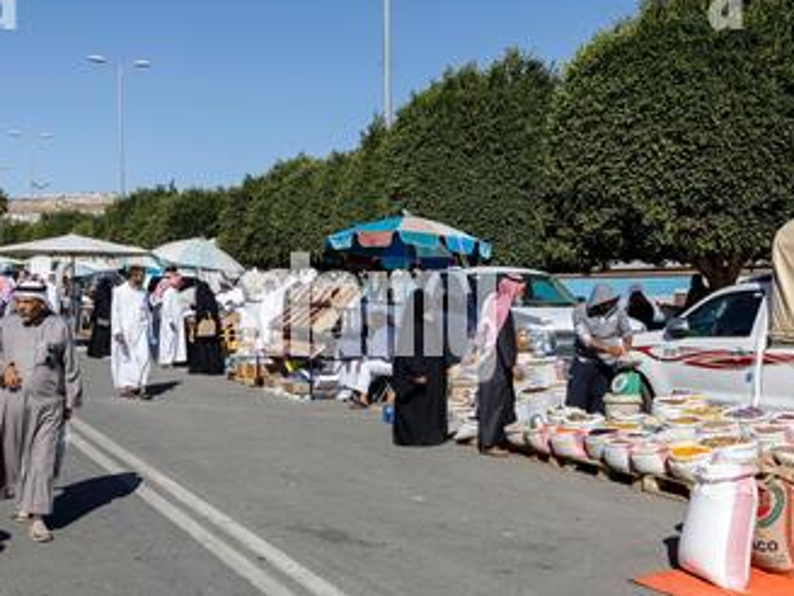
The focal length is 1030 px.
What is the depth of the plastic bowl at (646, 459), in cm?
896.9
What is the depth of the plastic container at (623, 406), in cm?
1046.1
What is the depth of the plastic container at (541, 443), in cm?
1042.6
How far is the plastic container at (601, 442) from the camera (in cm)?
964.1
